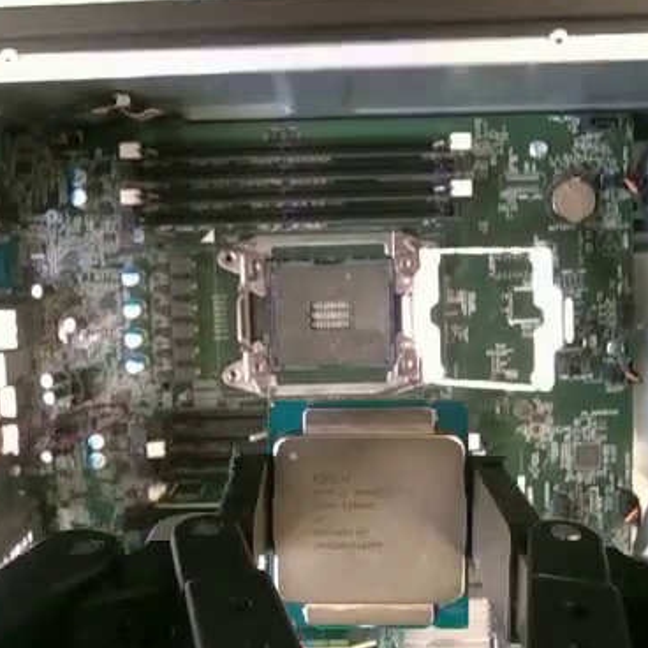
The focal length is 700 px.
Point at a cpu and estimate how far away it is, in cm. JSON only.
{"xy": [367, 520], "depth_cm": 15.5}
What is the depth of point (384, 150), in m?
0.322
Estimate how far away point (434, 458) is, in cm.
15.5
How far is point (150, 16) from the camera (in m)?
0.174
